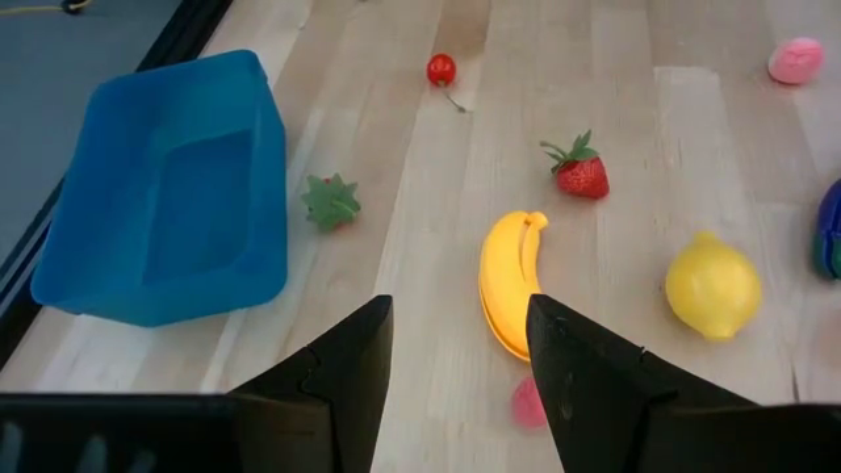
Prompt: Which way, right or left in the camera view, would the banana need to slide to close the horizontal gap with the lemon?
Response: right

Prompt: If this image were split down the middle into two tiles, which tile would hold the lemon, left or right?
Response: right

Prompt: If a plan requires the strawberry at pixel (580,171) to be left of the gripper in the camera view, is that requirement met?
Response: no

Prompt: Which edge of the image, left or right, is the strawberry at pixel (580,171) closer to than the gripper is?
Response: right

